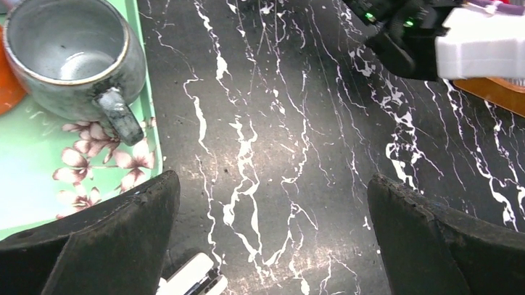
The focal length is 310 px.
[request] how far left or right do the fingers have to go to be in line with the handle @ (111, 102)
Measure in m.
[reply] left 0.122
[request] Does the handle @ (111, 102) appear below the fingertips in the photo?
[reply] nope
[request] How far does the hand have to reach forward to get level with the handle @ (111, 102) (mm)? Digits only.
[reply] 89
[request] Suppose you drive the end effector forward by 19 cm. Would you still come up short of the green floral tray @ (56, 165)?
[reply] nope
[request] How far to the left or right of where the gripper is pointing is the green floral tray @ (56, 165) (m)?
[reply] left 0.198
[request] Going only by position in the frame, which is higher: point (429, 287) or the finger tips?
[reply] the finger tips
